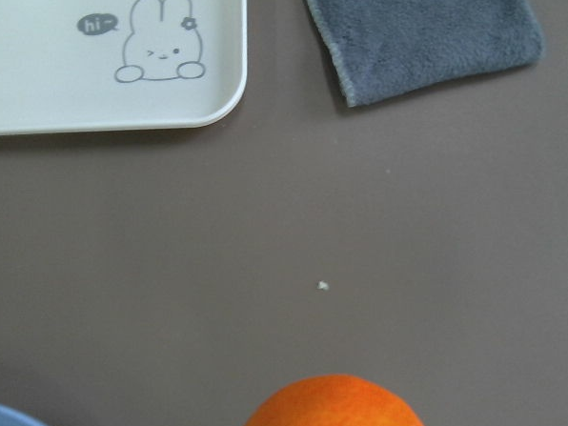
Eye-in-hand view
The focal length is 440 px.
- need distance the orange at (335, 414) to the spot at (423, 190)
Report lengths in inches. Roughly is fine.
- ~7 inches.
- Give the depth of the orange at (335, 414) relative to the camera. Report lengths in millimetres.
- ~126 millimetres.
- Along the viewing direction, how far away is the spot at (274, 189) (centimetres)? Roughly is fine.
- ~27 centimetres.
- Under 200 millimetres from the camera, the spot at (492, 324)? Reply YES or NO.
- NO.
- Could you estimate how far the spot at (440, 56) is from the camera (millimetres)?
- ~258 millimetres.
